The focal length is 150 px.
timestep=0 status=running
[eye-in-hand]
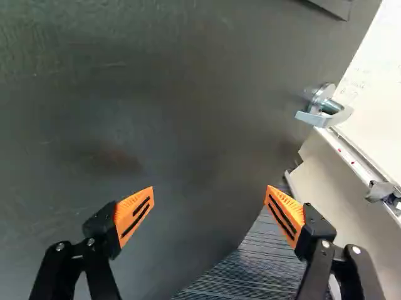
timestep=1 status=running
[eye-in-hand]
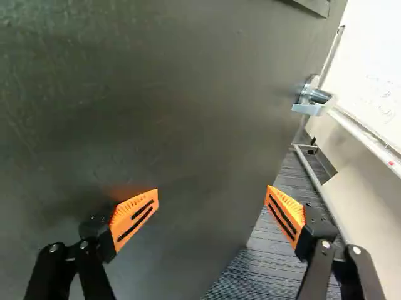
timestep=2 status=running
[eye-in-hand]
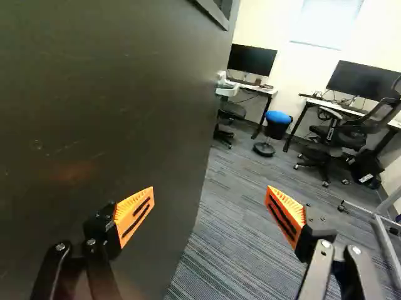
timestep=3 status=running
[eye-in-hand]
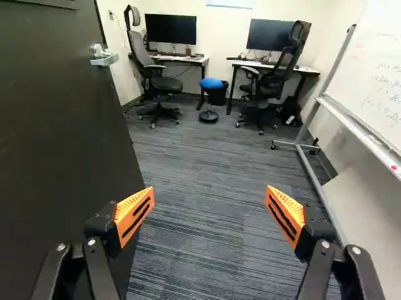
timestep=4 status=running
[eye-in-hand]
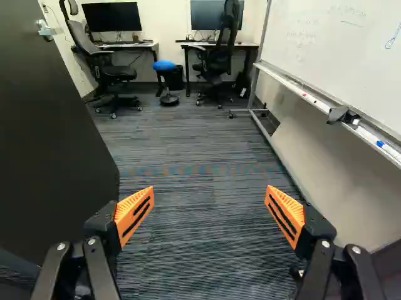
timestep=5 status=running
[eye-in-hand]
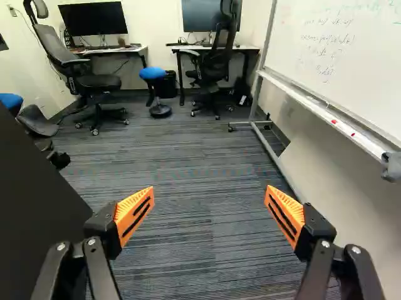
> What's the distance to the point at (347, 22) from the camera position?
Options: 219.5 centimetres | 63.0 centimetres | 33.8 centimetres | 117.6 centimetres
63.0 centimetres
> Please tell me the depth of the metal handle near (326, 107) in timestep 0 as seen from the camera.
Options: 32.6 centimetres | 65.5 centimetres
32.6 centimetres
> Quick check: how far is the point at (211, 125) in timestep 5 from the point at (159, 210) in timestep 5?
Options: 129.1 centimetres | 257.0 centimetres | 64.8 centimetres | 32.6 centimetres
129.1 centimetres
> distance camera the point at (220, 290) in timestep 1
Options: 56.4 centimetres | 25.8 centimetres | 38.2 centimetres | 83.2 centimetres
83.2 centimetres
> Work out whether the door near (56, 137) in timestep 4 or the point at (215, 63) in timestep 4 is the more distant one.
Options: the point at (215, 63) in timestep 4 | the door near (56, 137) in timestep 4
the point at (215, 63) in timestep 4
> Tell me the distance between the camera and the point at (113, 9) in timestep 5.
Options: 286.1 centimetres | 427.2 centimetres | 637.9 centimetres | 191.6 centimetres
191.6 centimetres
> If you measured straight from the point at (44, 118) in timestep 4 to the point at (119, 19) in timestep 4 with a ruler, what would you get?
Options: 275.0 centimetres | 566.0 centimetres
275.0 centimetres
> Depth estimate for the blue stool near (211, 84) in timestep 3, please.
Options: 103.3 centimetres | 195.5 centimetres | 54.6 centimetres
195.5 centimetres
